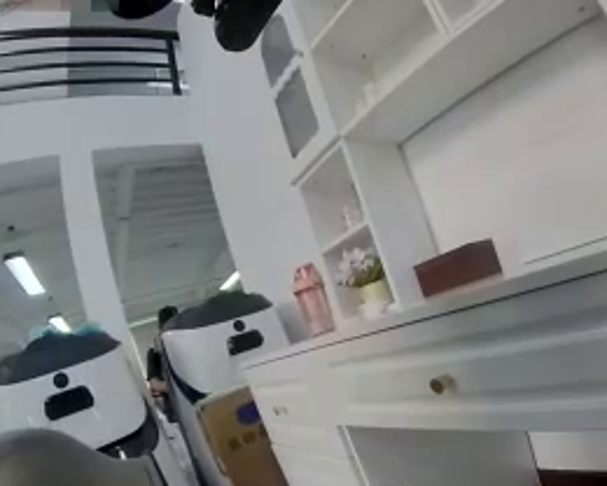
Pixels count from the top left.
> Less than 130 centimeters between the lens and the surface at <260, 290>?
No
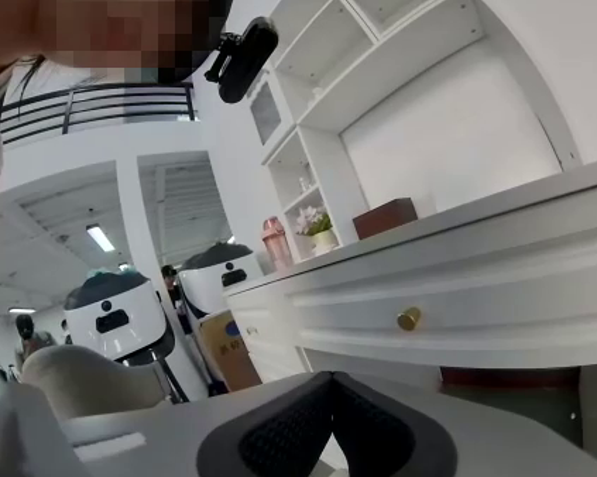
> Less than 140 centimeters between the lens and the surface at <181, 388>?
Yes
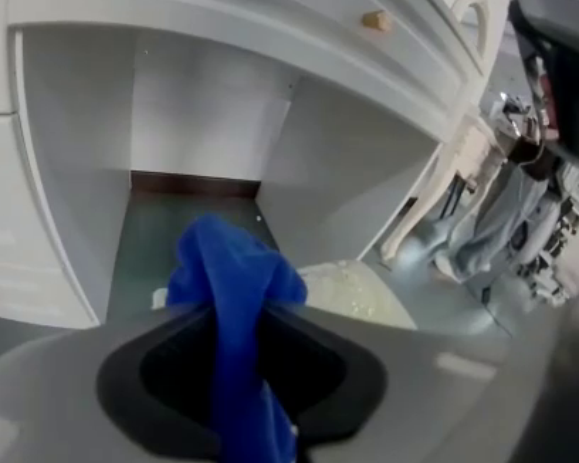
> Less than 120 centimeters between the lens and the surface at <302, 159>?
Yes
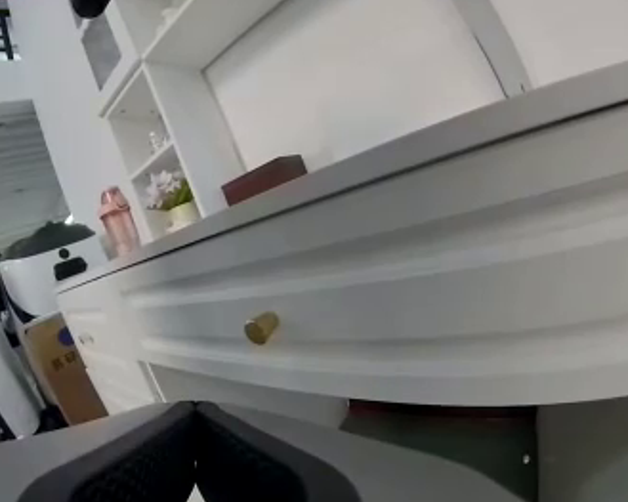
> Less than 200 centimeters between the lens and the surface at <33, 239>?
Yes
